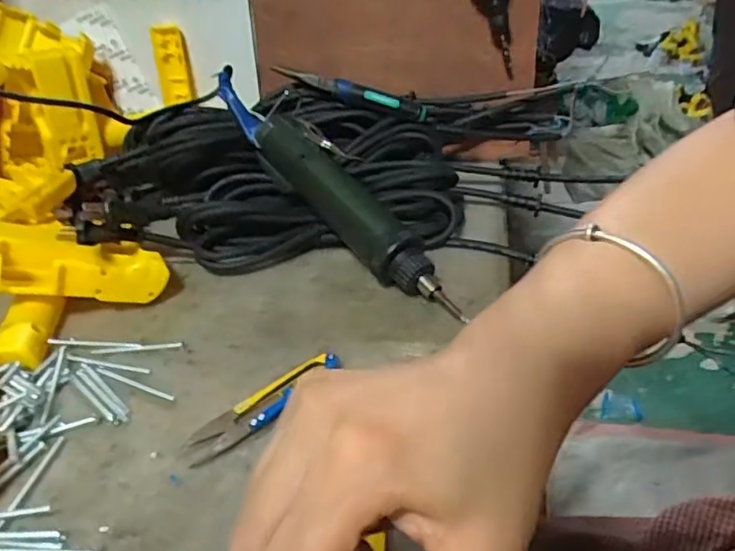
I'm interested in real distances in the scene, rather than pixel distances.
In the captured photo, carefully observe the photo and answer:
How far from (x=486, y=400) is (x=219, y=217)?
0.34m

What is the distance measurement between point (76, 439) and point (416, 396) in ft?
0.79

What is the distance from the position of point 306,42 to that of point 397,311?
349 millimetres

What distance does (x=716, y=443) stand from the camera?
127.2cm

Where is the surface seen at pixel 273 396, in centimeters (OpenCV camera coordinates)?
(-5.5, 7.0, 35.0)

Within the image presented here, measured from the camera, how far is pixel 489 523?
16.9 cm

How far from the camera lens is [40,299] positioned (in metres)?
0.42

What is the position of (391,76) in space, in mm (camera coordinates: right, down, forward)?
(27, -221, 671)

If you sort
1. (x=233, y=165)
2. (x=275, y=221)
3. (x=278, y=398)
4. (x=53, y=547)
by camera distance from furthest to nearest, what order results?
1. (x=233, y=165)
2. (x=275, y=221)
3. (x=278, y=398)
4. (x=53, y=547)

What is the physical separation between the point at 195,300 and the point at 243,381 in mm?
107

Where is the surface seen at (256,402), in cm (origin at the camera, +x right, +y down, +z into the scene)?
(-6.4, 7.3, 34.6)

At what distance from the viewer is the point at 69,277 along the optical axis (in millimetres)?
414

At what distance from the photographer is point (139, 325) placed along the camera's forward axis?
0.43 m

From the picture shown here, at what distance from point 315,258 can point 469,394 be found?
0.31 m

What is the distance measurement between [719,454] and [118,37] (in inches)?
52.57

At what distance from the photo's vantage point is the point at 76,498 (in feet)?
0.99

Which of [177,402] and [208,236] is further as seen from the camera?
[208,236]

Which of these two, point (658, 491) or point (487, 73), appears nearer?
point (487, 73)

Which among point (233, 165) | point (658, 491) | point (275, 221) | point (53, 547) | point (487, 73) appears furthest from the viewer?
point (658, 491)

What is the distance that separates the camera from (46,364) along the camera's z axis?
0.38 metres

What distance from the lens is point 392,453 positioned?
0.16m

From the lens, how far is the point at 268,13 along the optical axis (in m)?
0.60

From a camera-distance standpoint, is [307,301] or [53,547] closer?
[53,547]
